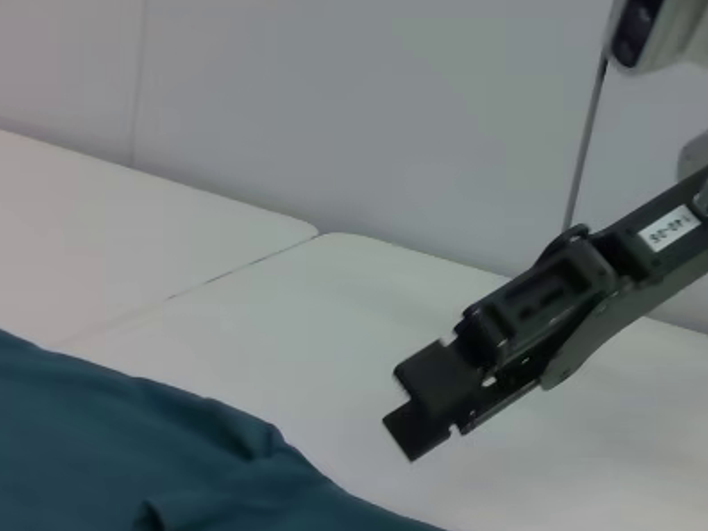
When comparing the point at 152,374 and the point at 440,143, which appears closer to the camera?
the point at 152,374

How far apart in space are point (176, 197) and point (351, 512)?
0.486 m

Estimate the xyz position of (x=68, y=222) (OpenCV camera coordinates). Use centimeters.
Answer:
(-20.0, -3.0, 77.1)

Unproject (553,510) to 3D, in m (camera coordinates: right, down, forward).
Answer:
(0.090, 0.110, 0.495)

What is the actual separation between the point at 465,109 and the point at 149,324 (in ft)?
1.020

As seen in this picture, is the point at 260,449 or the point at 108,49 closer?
the point at 260,449

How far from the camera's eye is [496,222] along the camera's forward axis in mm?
820

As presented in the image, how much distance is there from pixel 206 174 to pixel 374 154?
156mm

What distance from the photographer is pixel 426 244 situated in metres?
0.848

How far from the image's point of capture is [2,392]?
0.510m

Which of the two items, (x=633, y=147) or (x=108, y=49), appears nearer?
(x=633, y=147)

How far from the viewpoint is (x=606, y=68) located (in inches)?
29.82

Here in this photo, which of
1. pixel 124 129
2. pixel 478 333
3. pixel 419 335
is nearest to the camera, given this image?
pixel 478 333

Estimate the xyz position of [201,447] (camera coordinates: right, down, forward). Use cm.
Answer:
(-6.7, 8.0, 48.3)

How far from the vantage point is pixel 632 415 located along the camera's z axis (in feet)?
2.005

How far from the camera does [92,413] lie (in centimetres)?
50.1

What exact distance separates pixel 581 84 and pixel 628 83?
0.032 meters

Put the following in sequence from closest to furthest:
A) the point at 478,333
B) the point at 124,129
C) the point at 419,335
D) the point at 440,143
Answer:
the point at 478,333 → the point at 419,335 → the point at 440,143 → the point at 124,129

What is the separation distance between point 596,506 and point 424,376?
0.141 metres

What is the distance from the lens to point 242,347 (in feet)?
2.010

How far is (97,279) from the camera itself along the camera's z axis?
26.56 inches

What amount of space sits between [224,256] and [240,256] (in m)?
0.012

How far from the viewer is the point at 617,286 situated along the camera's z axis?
419mm
